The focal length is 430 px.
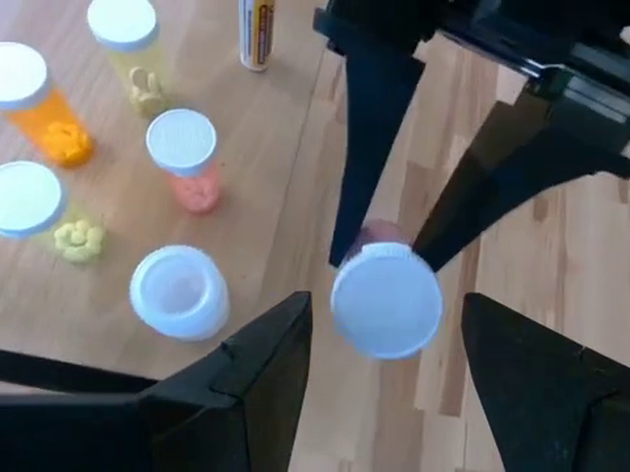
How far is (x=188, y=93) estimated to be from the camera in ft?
0.81

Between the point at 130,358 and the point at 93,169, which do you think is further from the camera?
the point at 93,169

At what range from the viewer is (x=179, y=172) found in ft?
0.58

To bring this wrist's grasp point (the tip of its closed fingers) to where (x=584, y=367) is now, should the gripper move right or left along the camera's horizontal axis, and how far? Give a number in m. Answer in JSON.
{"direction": "right", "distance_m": 0.022}

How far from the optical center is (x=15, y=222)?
15.8cm

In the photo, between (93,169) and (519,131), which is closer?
(519,131)

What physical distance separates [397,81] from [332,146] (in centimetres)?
30.9

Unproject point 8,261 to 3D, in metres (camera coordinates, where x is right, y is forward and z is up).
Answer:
(-0.141, 0.211, -0.012)

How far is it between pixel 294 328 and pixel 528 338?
0.04 m

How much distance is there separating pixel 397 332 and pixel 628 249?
0.47 meters

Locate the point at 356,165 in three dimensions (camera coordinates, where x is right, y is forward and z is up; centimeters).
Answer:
(1.2, 12.3, 2.0)

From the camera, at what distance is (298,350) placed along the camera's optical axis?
0.09 metres

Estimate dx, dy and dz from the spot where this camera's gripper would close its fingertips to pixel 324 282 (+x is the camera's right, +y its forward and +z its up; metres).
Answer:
(-0.012, 0.269, -0.021)

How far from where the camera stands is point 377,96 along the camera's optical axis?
4.52 inches

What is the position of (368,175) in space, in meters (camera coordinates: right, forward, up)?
(0.016, 0.123, 0.018)

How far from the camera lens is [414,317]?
9.2 centimetres

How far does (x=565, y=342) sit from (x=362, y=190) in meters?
0.07

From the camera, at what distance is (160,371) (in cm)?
20.6

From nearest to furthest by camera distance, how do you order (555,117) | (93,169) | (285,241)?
(555,117)
(93,169)
(285,241)

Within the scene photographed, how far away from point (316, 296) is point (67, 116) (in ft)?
0.76

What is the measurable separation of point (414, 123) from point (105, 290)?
336mm

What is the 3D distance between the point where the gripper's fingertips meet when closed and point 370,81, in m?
0.06

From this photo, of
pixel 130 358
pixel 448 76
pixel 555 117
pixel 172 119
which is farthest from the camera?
pixel 448 76

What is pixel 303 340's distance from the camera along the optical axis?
0.09 metres

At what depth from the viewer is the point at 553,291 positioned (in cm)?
40.2

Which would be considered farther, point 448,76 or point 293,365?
point 448,76

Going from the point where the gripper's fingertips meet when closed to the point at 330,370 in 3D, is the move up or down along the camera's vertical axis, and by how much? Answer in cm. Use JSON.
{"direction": "down", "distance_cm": 9.3}
